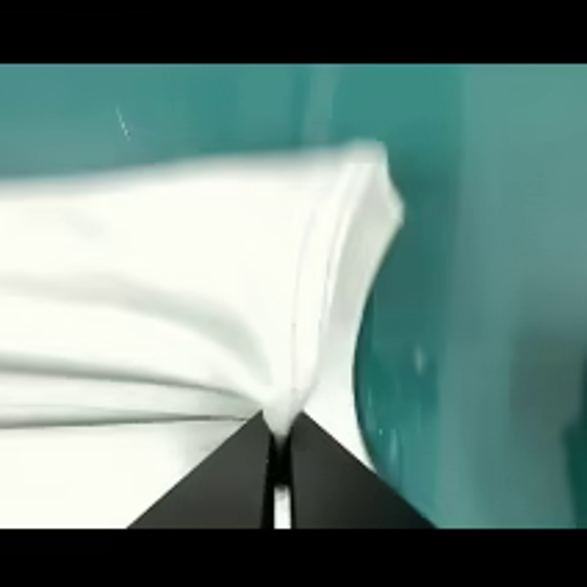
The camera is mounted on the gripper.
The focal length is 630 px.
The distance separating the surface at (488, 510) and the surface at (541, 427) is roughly 4 centimetres.
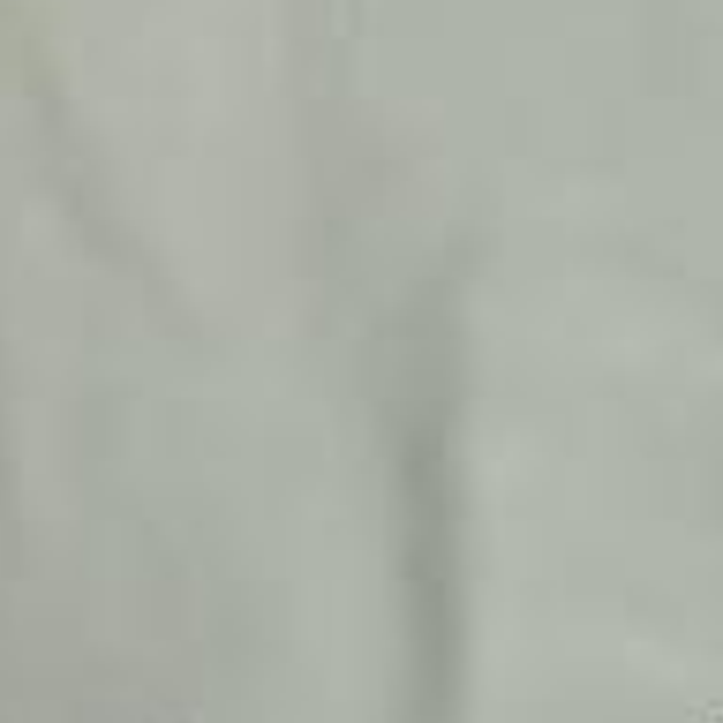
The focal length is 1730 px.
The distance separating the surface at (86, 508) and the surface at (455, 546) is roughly 9 centimetres.
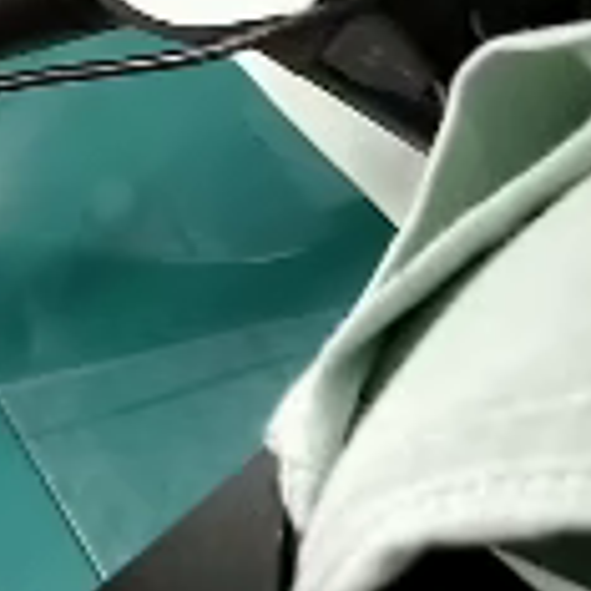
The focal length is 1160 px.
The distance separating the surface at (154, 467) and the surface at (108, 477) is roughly 3 centimetres.
